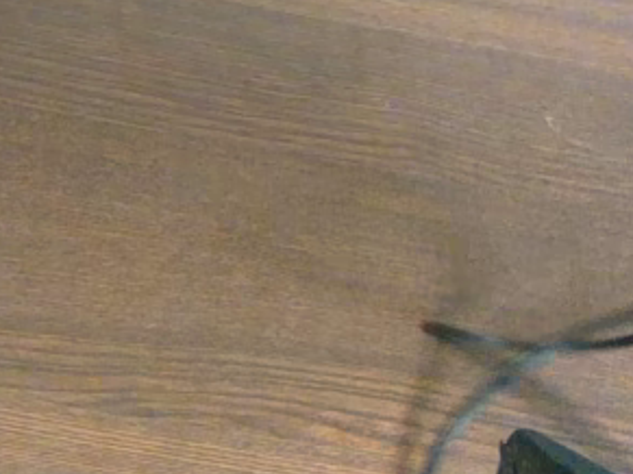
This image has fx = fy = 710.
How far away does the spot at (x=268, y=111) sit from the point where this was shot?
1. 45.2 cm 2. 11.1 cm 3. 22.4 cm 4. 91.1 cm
1
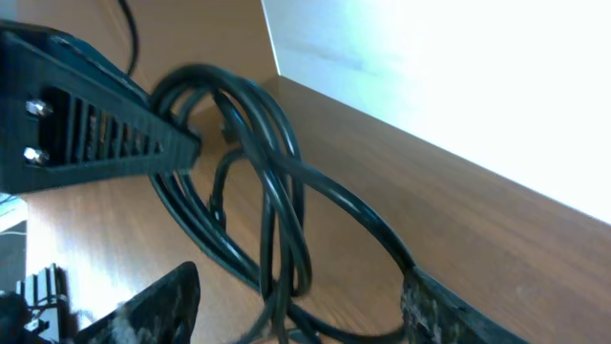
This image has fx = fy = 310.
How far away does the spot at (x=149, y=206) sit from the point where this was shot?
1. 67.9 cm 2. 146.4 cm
1
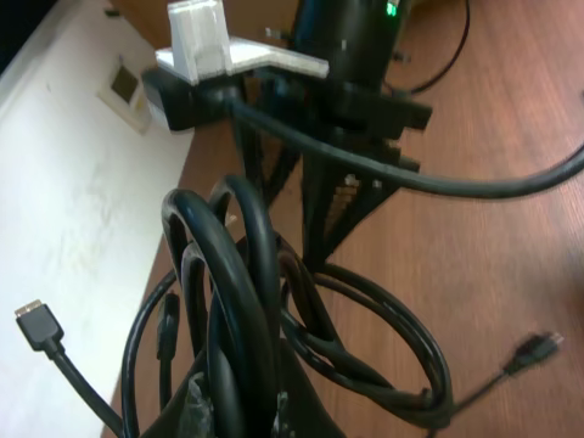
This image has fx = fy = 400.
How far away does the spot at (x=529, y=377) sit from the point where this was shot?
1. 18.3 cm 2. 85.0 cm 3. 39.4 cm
3
